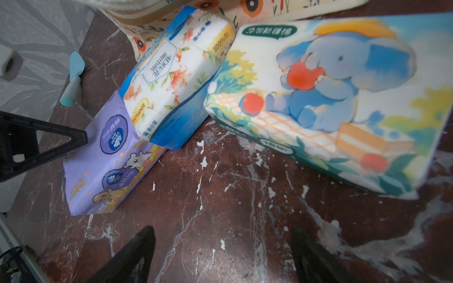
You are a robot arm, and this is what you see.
(1) The gripper must shift which way to line up with the elephant pack at (331, 98), left or right?
Solution: right
(2) how much distance between gripper fingers and the blue-white pack at (176, 81)
Measure in inches. Just the number.
Solution: 4.9
(3) How far sideways must you move the gripper to be aligned with the purple pack at (105, 166)? Measure in inches.
Solution: left 5.3
(4) Suppose you drive the end effector forward by 0.6 inches. Would you still come up short of the elephant pack at (331, 98)?
Solution: Yes
(5) Robot self-check: advance 5.8 inches in gripper direction; still short of the purple pack at (105, 166)?
Solution: No
(6) I'd like to know the vertical offset, gripper frame, from my fingers' line to the elephant pack at (331, 98). Measure in inches.
Solution: up 2.7
